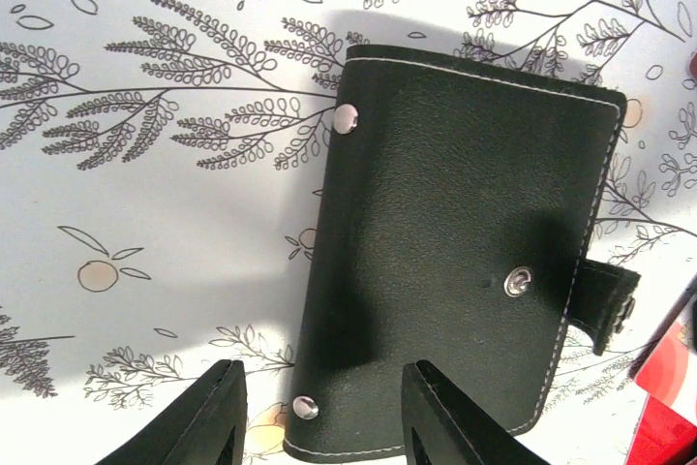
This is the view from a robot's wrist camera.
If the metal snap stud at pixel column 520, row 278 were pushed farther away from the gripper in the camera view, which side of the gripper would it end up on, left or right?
right
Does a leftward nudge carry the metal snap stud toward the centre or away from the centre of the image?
toward the centre
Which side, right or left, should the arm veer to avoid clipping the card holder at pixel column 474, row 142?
left
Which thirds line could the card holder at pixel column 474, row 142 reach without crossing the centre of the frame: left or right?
right
